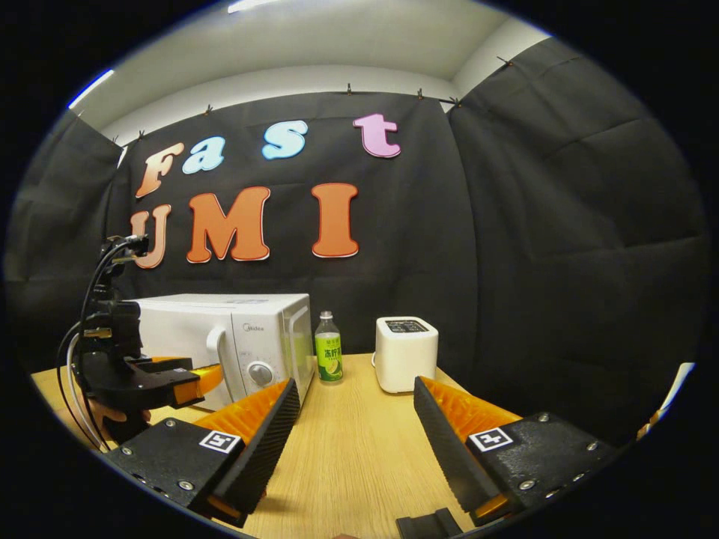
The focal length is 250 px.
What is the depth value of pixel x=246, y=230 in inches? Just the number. 29.6
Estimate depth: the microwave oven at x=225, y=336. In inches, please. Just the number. 13.0
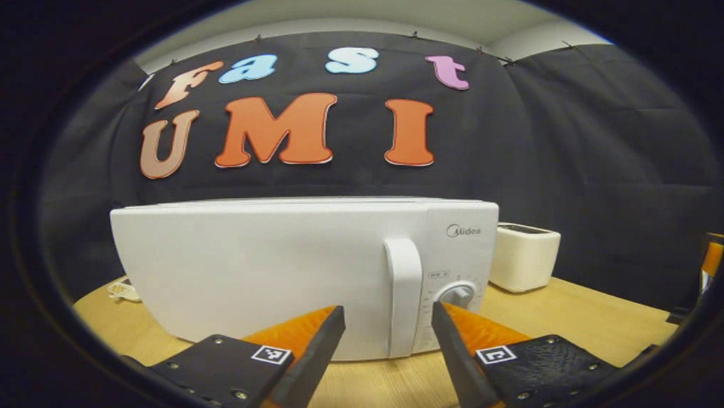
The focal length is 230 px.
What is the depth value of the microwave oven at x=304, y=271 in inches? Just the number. 6.3
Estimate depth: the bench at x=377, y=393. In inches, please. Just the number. 5.1
